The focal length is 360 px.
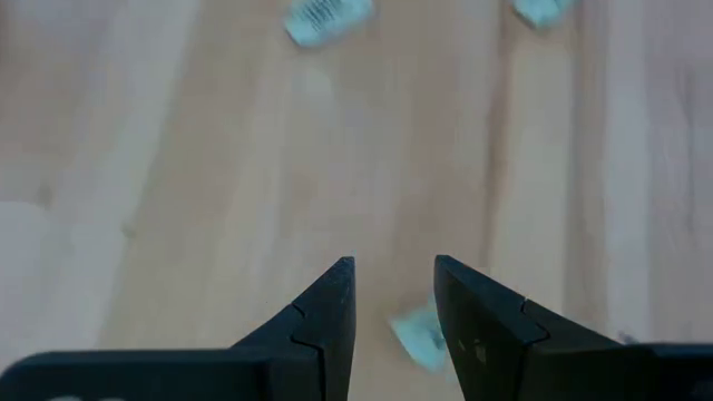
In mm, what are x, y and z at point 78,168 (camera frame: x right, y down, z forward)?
(-155, -20, 197)

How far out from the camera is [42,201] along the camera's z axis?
192 millimetres

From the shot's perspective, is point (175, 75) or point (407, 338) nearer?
point (407, 338)

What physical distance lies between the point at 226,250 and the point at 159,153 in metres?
0.068

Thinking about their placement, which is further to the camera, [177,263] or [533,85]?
[533,85]

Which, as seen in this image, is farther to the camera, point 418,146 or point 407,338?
point 418,146

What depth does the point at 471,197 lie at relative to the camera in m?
0.201

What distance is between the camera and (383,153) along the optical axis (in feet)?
0.672

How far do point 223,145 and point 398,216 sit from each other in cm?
10.6

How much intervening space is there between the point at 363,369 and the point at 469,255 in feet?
0.263

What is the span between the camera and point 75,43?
0.215 m

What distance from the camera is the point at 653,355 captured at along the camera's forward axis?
0.036 meters

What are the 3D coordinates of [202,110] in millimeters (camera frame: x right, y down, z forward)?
(-91, -54, 207)

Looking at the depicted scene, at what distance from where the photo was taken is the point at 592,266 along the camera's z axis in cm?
19.4

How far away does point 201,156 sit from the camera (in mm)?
201

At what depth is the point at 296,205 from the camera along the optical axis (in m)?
0.196

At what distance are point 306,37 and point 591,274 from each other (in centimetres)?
21.1

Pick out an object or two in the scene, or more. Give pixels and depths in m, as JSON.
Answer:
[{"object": "sachet", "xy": [420, 333], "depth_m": 0.182}]
